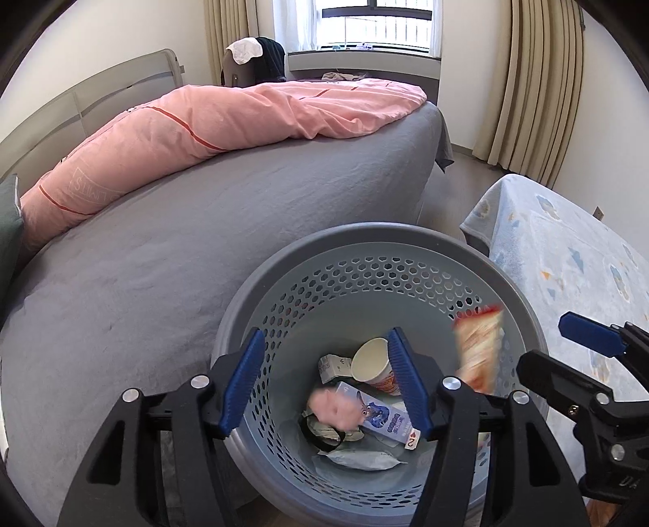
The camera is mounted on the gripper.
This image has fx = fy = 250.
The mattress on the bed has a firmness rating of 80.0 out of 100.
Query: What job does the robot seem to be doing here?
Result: It seems to be putting trash into a grey bin in a bedroom.
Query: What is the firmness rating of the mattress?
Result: The mattress has a firmness rating of 80.0 out of 100.
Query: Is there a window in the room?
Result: Yes, there is a window at the back of the room.
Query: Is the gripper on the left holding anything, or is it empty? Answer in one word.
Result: Empty
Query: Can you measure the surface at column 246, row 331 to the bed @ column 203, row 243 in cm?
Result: Straight-line distance, the surface at column 246, row 331 to the bed @ column 203, row 243: 10.2 centimetres.
